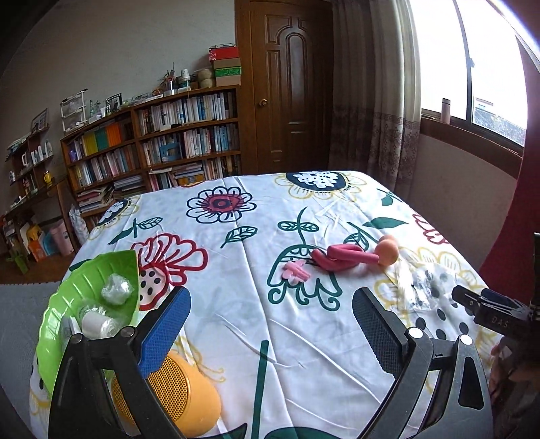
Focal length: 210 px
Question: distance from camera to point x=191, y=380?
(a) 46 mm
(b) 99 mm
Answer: b

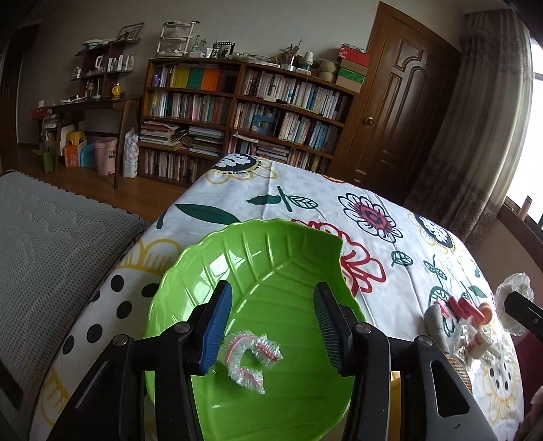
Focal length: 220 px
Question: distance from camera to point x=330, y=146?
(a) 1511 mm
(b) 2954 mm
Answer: a

